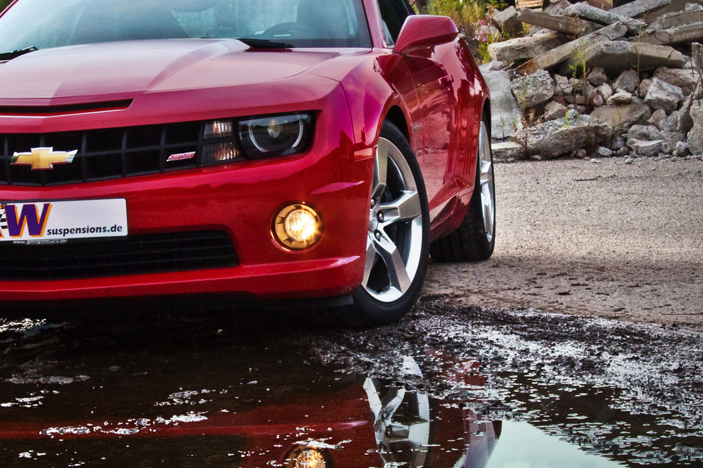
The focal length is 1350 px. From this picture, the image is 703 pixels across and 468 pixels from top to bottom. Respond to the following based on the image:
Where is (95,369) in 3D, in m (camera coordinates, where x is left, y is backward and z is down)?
(0.77, -4.11, 0.41)

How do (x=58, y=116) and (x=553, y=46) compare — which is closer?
(x=58, y=116)

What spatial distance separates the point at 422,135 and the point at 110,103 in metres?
1.48

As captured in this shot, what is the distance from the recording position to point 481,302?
521 centimetres

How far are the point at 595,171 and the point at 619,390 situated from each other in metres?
8.57

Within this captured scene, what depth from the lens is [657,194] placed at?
977cm

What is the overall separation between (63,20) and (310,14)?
39.7 inches

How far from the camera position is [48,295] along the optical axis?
4.07m

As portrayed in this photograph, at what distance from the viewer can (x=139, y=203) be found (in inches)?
158

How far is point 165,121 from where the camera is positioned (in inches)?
160

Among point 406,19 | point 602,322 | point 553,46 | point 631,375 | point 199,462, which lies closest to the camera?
point 199,462

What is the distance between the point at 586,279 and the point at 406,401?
231 cm

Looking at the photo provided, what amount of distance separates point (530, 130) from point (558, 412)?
431 inches

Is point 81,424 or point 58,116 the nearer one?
point 81,424

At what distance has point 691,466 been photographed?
291 centimetres

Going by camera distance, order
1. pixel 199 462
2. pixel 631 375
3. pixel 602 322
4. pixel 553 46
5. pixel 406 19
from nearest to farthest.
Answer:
pixel 199 462
pixel 631 375
pixel 602 322
pixel 406 19
pixel 553 46

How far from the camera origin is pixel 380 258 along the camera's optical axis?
4.72 m

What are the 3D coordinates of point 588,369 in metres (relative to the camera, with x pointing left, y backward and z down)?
(-0.70, -3.96, 0.40)

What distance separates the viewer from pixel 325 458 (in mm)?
3034

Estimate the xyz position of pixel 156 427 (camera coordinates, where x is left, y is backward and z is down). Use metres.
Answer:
(0.48, -3.35, 0.48)

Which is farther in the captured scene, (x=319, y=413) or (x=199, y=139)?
(x=199, y=139)

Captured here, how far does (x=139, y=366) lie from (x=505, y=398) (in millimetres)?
1182

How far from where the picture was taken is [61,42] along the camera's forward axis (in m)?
5.37
